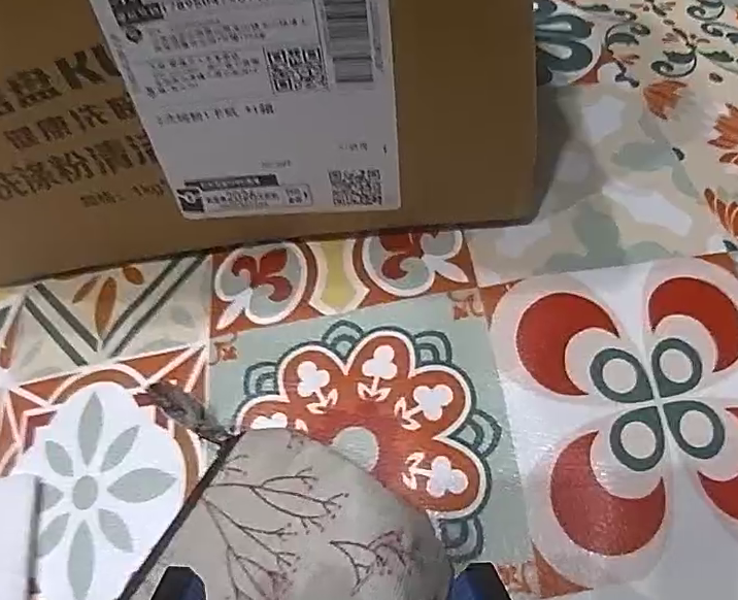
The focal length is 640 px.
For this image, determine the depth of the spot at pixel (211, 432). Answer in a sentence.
Relative to the camera, the spot at pixel (211, 432) sits at a depth of 18.7 cm.
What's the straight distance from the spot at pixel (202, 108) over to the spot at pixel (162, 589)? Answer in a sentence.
Between the spot at pixel (202, 108) and the spot at pixel (162, 589), the distance is 12.9 cm.
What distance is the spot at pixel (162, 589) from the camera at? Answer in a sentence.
The range from the camera to the spot at pixel (162, 589) is 9.7 cm.
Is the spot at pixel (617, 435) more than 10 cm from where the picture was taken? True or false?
true
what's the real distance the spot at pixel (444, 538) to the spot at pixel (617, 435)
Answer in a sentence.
Going straight from the spot at pixel (444, 538) to the spot at pixel (617, 435) covers 5.7 cm.
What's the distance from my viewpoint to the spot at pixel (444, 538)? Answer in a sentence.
Measured from the camera, the spot at pixel (444, 538) is 15.8 cm away.
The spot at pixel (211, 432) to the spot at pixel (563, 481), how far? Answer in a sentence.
Measured point to point, the spot at pixel (211, 432) and the spot at pixel (563, 481) are 10.5 cm apart.
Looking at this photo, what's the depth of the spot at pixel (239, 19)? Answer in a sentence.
From where the picture was taken, the spot at pixel (239, 19) is about 14.7 cm away.
